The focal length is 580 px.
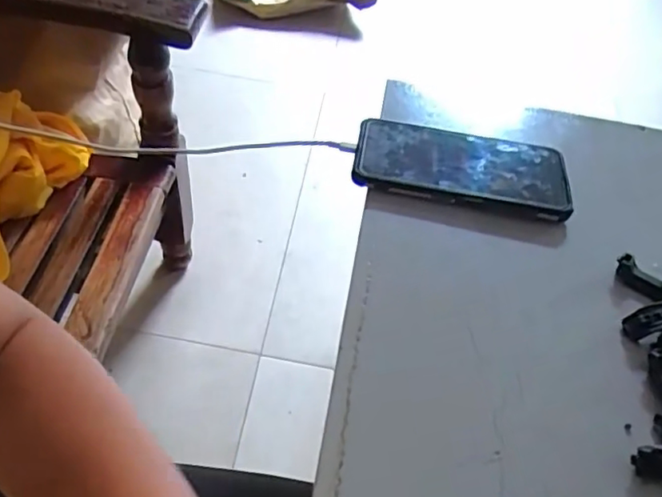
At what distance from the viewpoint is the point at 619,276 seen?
1.369 ft

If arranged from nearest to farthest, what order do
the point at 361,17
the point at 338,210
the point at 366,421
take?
1. the point at 366,421
2. the point at 338,210
3. the point at 361,17

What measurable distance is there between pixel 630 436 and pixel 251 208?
112.0 cm

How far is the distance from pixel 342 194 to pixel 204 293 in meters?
0.353

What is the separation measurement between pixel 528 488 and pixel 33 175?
664 mm

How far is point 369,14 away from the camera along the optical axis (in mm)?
1744

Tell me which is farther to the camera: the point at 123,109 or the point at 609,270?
the point at 123,109

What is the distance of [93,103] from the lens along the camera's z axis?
37.74 inches

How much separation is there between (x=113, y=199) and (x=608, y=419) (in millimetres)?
649

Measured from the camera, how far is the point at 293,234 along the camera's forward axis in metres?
1.153

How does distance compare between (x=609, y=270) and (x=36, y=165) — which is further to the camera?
(x=36, y=165)

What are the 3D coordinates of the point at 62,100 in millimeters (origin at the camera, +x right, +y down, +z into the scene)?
(-432, -238, 906)

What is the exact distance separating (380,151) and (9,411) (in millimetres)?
318

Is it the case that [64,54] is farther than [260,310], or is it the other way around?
[260,310]

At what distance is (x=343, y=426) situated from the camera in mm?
323

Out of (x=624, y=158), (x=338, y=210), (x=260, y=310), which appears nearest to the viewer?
(x=624, y=158)

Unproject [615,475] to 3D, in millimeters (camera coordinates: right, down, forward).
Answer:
(154, 123, 322)

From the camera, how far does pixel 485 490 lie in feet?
1.017

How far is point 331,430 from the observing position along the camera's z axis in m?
0.319

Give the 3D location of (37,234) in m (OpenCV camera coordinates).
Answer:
(-0.371, -0.017, 0.716)

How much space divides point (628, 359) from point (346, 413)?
0.185 m

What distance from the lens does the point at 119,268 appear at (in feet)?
2.258

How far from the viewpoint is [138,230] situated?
0.736 meters
